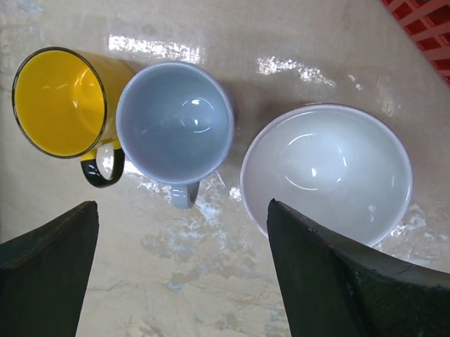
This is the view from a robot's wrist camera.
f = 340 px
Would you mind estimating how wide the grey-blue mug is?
roughly 3.3 inches
